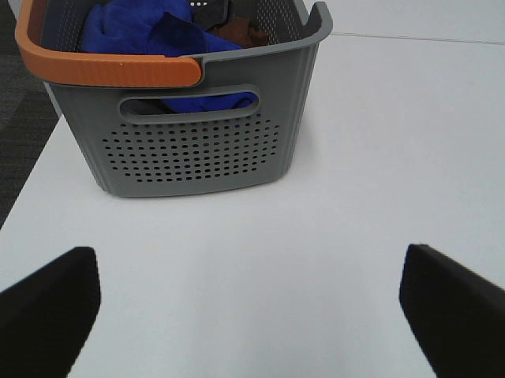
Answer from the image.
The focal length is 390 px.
You're trying to reach the orange handle at (111, 71). Move left or right?
1. left
2. right
1
The gripper tips — how far from the towel at (135, 32)?
1. 23.6 centimetres
2. 44.7 centimetres
2
Which direction along the image's vertical axis must the gripper shift to point at the orange handle at (111, 71)?
1. down
2. up
2
distance left right from fingers to the grey basket at (198, 150)?
1. 4.8 centimetres to the right
2. 4.8 centimetres to the left
2
Along the approach direction, how far is the orange handle at (111, 71) past the fingertips?
1. 20.3 centimetres
2. 39.0 centimetres
3. 10.6 centimetres
1
